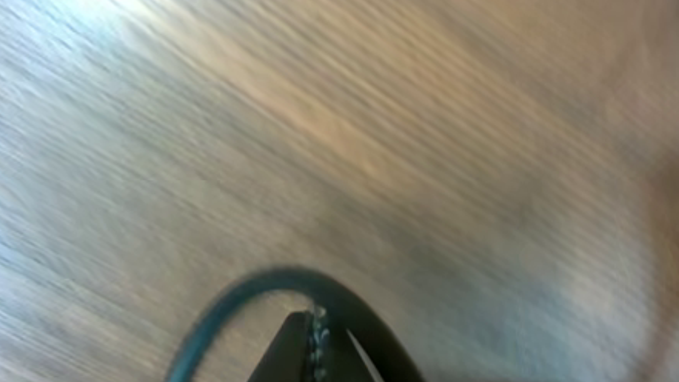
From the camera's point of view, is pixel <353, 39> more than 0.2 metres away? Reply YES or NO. NO
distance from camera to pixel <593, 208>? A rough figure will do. Approx. 0.15 metres
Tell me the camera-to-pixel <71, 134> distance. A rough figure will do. Approx. 0.12 metres
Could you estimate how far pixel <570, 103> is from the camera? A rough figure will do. Approx. 0.14 metres
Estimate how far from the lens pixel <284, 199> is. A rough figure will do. Approx. 0.13 metres
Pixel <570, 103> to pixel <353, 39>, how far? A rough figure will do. Approx. 0.06 metres
